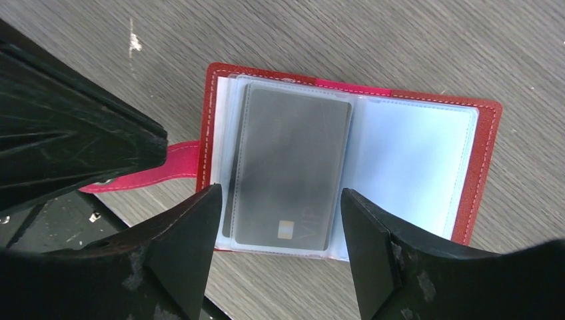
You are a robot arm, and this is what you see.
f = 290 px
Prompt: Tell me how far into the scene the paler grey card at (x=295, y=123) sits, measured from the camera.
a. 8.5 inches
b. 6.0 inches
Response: b

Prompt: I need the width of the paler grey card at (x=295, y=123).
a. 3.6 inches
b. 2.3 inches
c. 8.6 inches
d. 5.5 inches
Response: b

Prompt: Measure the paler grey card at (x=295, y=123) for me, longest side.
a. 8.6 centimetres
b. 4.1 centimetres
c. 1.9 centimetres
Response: a

